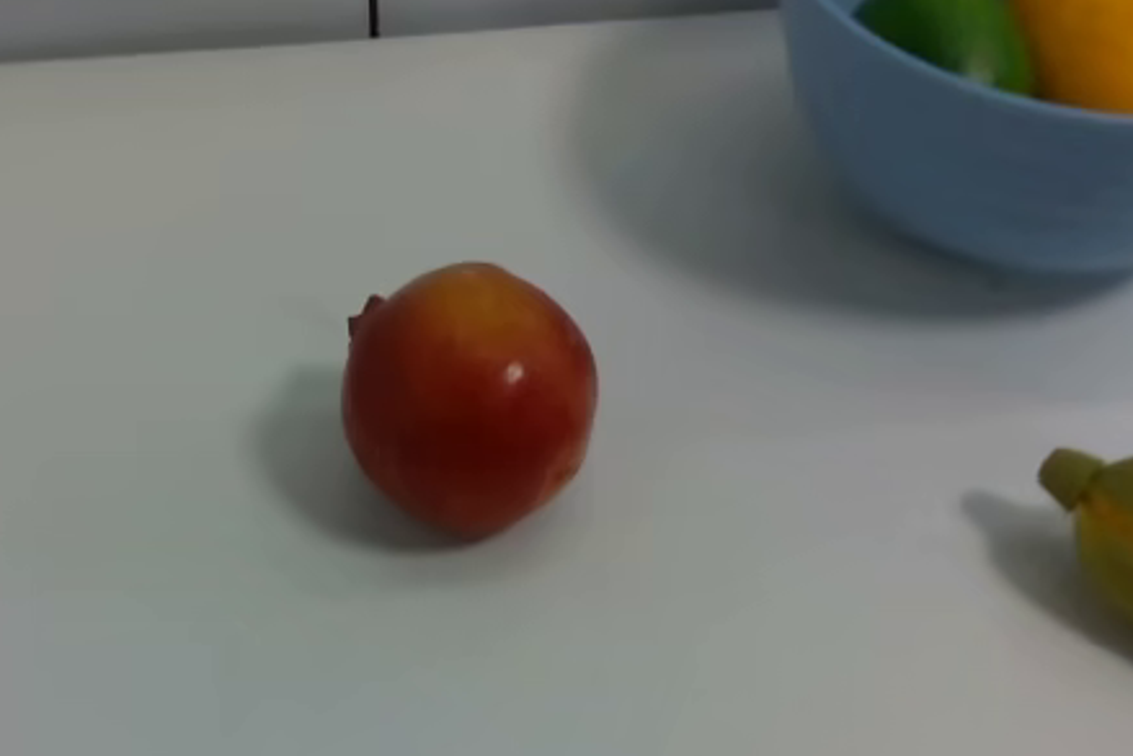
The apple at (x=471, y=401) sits 42.5 cm from the camera.
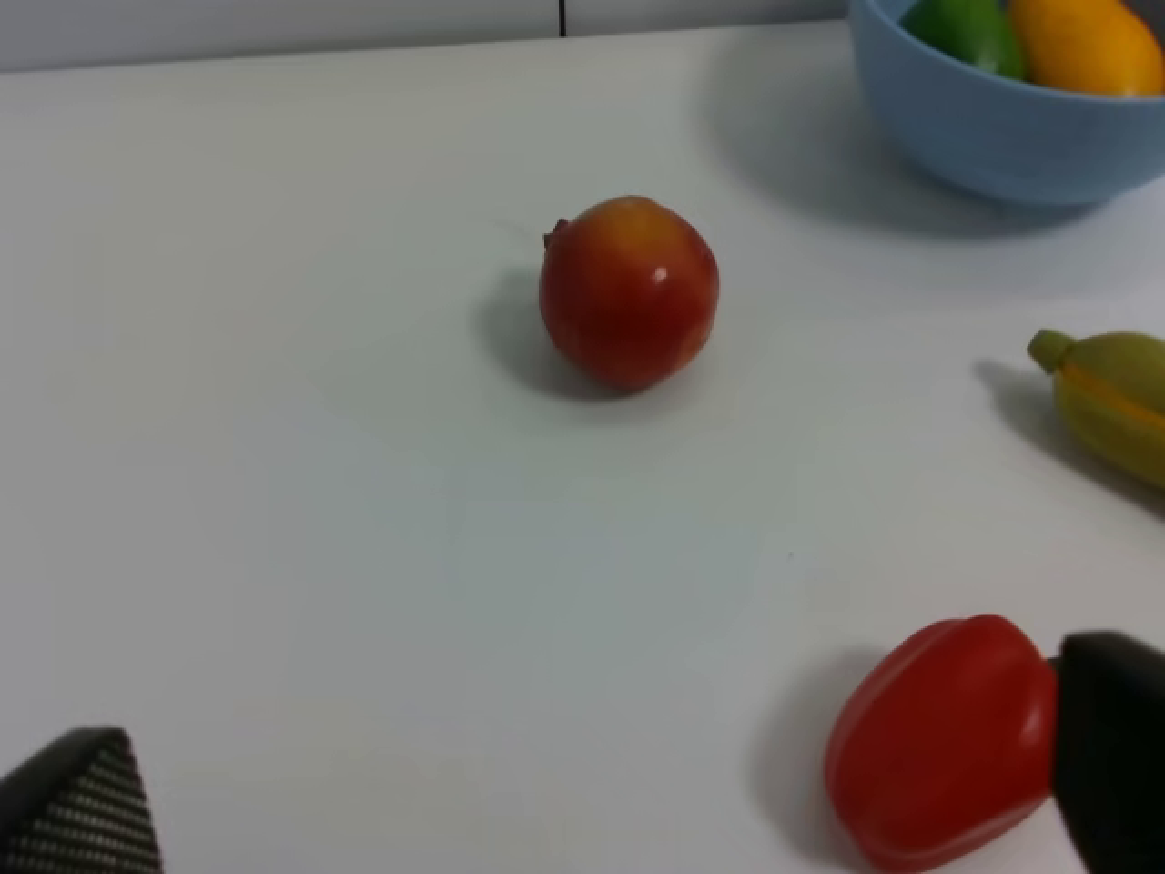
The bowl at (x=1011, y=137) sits 45.8 cm from the camera.
